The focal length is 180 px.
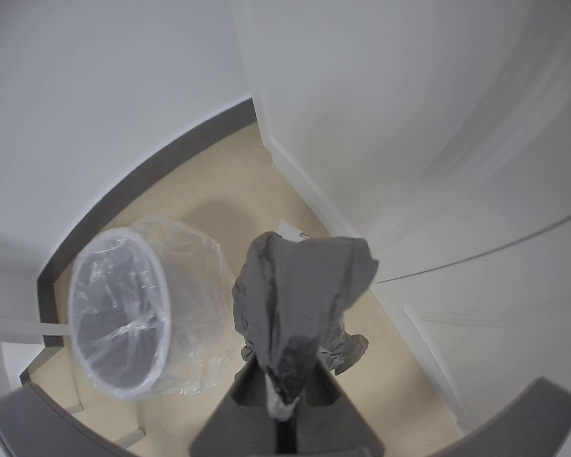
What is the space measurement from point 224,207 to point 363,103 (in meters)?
0.42

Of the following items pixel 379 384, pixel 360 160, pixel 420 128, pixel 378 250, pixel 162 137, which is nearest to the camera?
pixel 420 128

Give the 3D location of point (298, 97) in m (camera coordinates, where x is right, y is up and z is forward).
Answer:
(0.015, 0.156, 0.196)

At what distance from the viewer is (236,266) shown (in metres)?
0.42

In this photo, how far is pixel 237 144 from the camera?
0.56m

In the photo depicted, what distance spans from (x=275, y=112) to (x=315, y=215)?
0.26m

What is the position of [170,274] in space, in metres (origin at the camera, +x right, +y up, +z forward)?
(-0.136, -0.053, 0.192)

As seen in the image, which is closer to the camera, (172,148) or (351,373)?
(351,373)

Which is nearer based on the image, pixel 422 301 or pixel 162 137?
pixel 422 301

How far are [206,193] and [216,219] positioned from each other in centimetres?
9.6

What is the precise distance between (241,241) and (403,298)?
14.18 inches

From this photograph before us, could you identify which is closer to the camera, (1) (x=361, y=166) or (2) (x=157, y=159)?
(1) (x=361, y=166)

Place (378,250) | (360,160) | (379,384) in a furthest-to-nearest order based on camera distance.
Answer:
(379,384) > (378,250) > (360,160)

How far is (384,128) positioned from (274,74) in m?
0.17

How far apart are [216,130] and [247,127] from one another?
108 mm

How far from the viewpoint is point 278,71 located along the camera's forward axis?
18.9 centimetres

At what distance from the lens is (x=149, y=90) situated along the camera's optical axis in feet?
1.04

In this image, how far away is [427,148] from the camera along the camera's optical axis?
0.333 ft

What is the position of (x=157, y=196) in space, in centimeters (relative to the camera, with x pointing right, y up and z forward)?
(-41.1, 10.7, 51.8)

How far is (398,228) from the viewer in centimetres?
17.6

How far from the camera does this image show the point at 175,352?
0.16 m

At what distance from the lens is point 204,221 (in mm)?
472

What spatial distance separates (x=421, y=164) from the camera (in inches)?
4.45
